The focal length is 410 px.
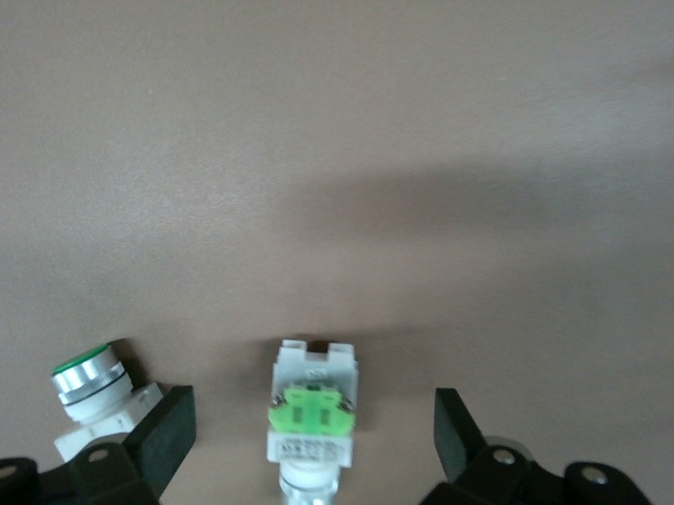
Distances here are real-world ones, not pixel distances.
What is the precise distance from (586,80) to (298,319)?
0.17 m

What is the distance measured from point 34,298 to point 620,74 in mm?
293

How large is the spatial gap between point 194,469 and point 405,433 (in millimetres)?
111

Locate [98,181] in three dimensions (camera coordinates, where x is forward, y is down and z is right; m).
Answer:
(0.189, -0.035, -0.113)

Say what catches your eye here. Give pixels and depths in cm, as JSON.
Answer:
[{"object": "red button", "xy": [313, 413], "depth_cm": 17.6}]

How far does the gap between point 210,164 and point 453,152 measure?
11.1 cm

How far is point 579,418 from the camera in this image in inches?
8.00

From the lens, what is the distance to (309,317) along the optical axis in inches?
7.78

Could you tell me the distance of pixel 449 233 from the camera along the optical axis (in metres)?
0.19

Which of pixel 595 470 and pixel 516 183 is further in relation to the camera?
pixel 516 183

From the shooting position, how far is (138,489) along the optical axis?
8.5 centimetres

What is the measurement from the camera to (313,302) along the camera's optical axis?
19.7 cm

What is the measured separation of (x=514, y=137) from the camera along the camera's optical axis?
0.604 ft

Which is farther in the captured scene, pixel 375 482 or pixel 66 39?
pixel 375 482

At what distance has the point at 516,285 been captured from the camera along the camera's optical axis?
0.19 meters

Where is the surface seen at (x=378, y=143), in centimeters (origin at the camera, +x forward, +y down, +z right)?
(18.5, -5.2, 1.7)

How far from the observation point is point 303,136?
0.18 m

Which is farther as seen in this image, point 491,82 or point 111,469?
point 491,82
